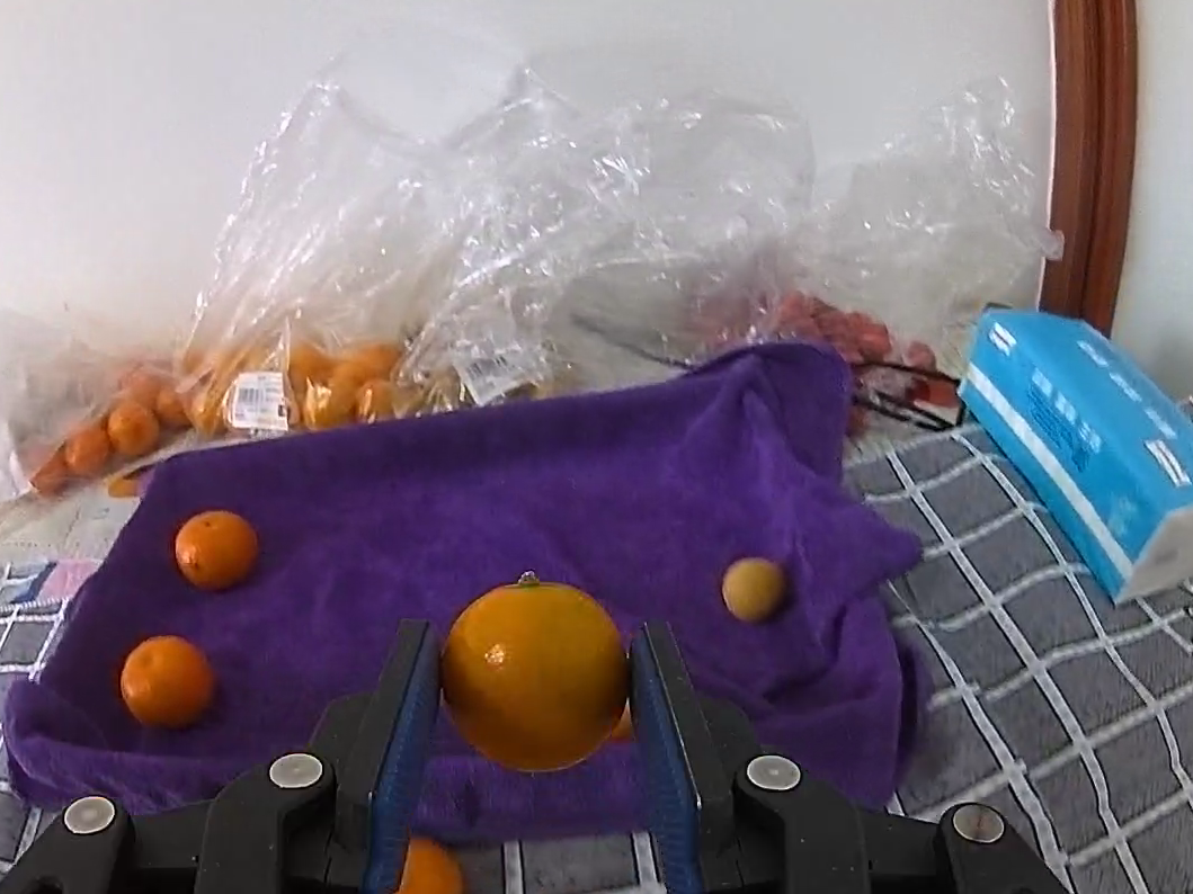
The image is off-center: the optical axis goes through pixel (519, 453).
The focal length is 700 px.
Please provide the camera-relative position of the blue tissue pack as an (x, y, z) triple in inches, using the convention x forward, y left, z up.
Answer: (8.5, -9.5, 0.1)
